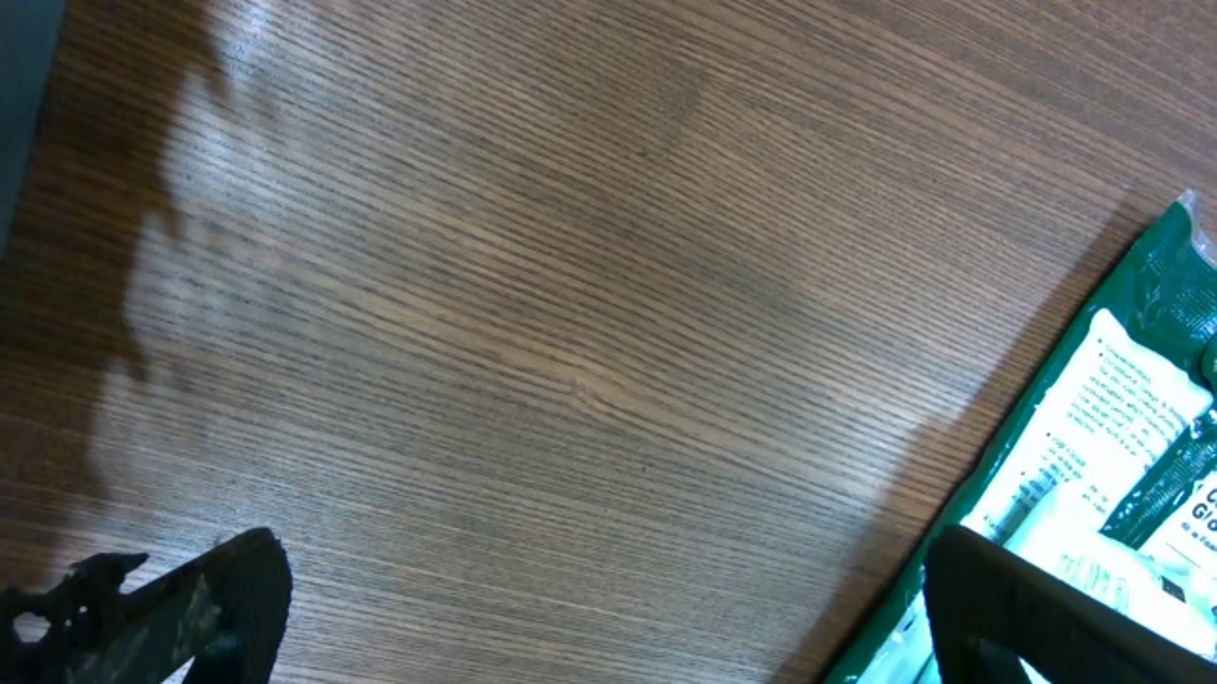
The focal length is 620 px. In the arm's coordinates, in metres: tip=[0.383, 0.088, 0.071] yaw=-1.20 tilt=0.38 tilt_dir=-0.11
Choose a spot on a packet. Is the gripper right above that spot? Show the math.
Packet: at (1117, 396)
Spot straight below the gripper: (554, 427)
Error right in the picture ≈ 0.182 m
Error up in the picture ≈ 0.005 m
Picture right, in the arm's axes = (cos(yaw), sin(yaw)) = (cos(-1.20), sin(-1.20)) = (0.362, -0.932)
Picture up, in the arm's axes = (-sin(yaw), cos(yaw)) = (0.932, 0.362)
Move = error right × picture right + error up × picture up = 0.182 × (0.362, -0.932) + 0.005 × (0.932, 0.362) = (0.071, -0.168) m
Goal = tip + move = (0.383, 0.088) + (0.071, -0.168) = (0.454, -0.080) m
Distance to move = √(0.071² + (-0.168)²) = 0.182 m
Lined up (within 0.02 m)? 0.182 ≥ 0.02, so no
